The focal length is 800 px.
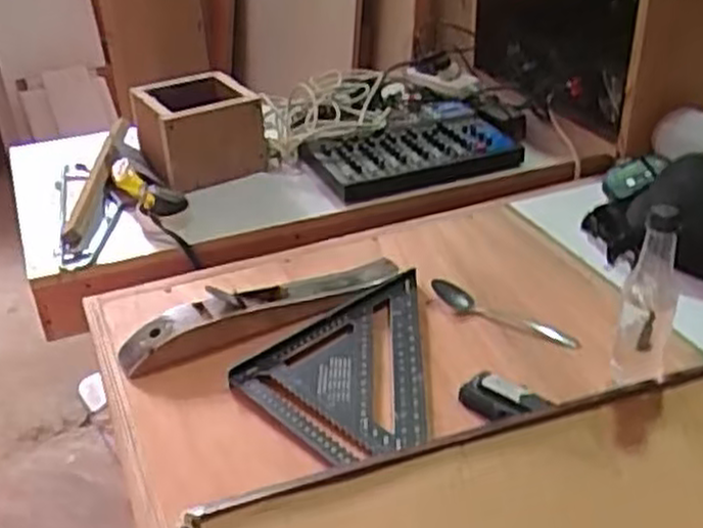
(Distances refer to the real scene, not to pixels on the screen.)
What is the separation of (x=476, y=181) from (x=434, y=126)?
0.135m

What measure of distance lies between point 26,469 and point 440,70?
4.355 ft

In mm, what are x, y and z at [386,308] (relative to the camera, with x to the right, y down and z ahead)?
(44, 56, 1003)

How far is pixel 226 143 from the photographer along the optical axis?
4.354ft

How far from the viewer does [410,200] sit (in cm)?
128.2

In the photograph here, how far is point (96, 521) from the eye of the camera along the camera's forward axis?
5.597 ft

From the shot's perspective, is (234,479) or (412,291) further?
(412,291)

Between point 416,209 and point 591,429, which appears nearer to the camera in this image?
point 591,429

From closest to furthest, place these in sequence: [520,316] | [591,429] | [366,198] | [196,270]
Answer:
[591,429] → [520,316] → [196,270] → [366,198]

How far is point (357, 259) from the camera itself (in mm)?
1137

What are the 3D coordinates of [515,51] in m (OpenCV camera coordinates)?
(0.340, -0.439, 1.652)

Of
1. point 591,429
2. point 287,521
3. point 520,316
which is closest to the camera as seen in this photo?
point 287,521

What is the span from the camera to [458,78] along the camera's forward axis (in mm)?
1618

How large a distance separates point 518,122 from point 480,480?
90.4 cm

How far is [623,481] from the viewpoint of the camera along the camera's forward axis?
740mm

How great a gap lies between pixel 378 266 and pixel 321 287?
96mm

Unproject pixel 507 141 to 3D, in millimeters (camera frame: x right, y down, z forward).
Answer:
(266, -208, 1360)

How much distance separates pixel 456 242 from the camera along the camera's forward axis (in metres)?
1.106

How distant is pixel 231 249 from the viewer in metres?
1.152

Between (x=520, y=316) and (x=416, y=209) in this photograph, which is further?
(x=416, y=209)

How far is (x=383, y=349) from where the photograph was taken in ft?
3.041

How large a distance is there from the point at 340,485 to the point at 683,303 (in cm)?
53.3

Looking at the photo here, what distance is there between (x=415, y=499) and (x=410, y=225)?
558mm
